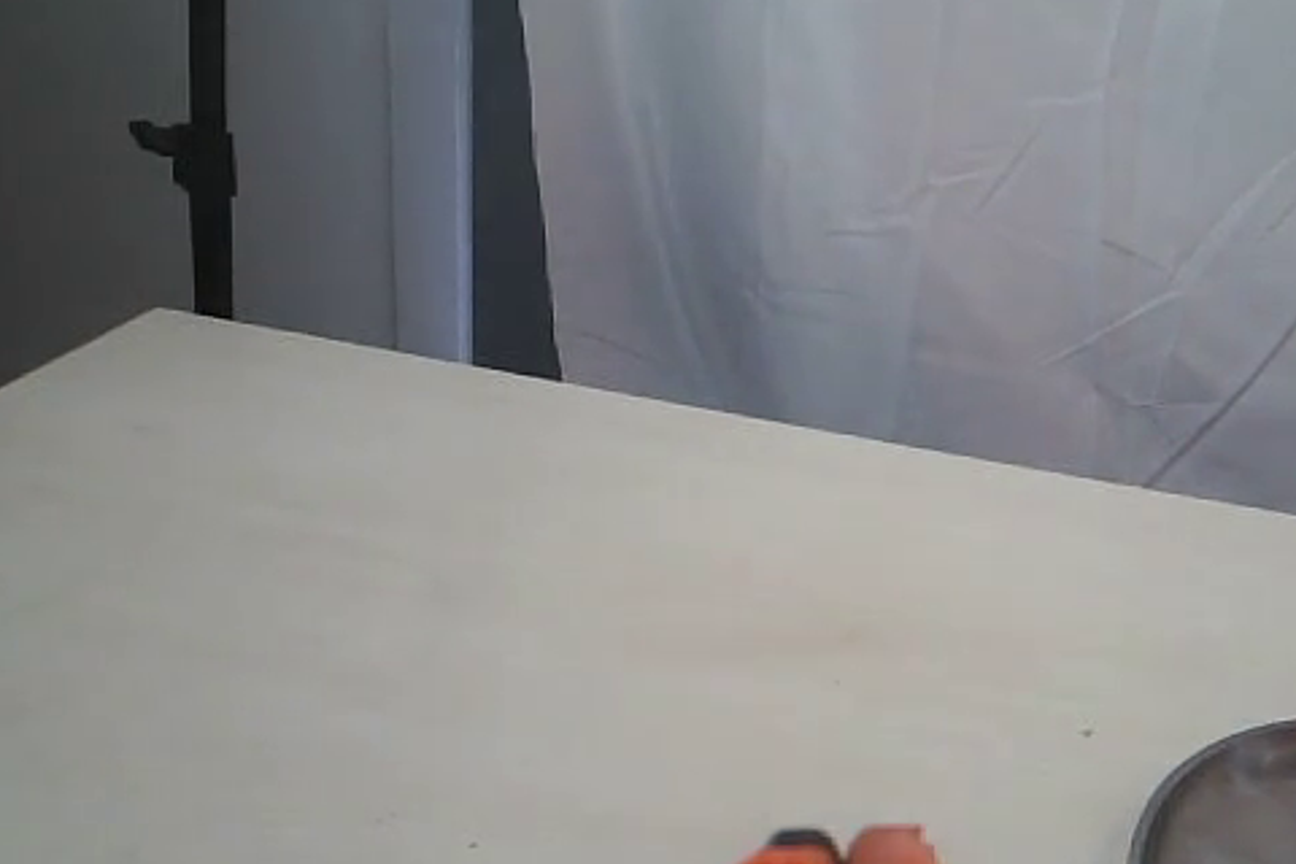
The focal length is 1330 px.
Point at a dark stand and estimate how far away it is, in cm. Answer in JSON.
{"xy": [209, 144], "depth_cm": 88.6}
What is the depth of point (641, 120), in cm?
80.8
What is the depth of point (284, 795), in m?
0.411
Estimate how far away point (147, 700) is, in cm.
44.0
